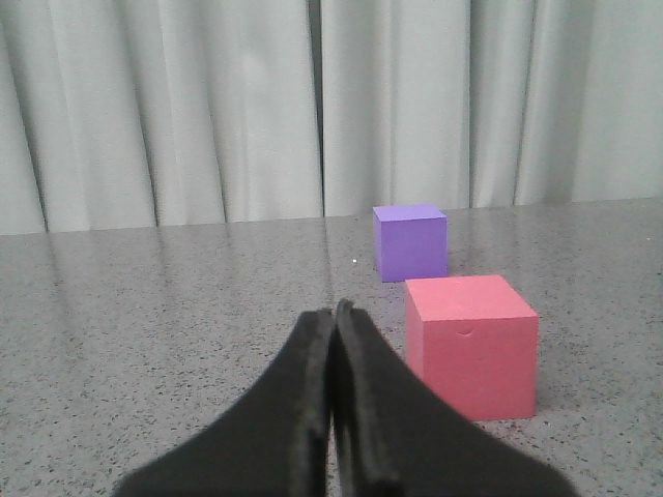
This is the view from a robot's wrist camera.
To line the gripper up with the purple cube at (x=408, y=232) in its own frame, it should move 7.5 cm right and 9.5 cm down.
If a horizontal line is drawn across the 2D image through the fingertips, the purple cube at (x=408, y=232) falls above it.
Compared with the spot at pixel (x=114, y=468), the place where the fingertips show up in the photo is higher.
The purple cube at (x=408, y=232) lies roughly 35.6 cm from the fingertips.
